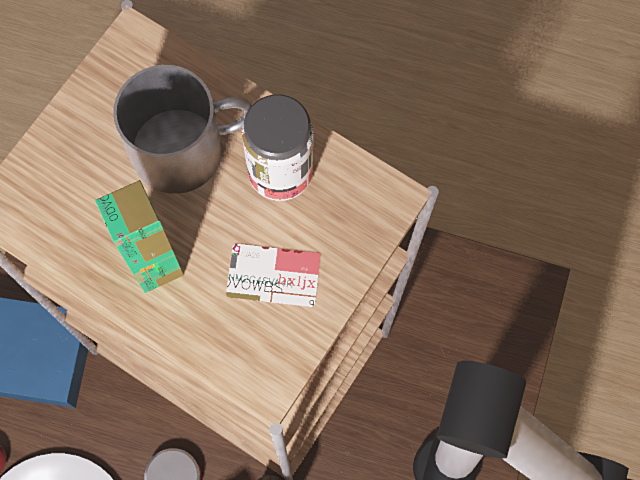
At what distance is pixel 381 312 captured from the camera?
1.503m

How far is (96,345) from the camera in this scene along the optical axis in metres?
1.718

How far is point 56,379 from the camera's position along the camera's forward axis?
1.651 m

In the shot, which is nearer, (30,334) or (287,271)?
(287,271)

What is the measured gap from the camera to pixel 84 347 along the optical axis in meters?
1.703

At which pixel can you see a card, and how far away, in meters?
(273,275), 1.041 meters

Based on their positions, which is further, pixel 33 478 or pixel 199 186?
pixel 33 478

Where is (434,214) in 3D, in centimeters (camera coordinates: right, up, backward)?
(26.0, 5.8, -244.1)

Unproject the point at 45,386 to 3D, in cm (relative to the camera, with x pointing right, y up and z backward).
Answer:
(-42.1, -22.5, -164.8)

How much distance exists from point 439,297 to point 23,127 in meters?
1.198

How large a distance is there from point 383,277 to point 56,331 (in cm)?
63.2

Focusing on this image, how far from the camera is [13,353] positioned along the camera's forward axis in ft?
5.453

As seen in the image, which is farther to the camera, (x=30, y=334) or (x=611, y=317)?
(x=611, y=317)

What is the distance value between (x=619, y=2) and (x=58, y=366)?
1.659 m

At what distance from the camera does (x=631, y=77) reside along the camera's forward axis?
2.543 metres

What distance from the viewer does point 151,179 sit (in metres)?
1.036

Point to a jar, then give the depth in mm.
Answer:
(278, 147), 949 mm

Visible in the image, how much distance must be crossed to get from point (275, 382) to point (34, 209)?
0.294 m

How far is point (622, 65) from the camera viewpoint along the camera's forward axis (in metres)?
2.552
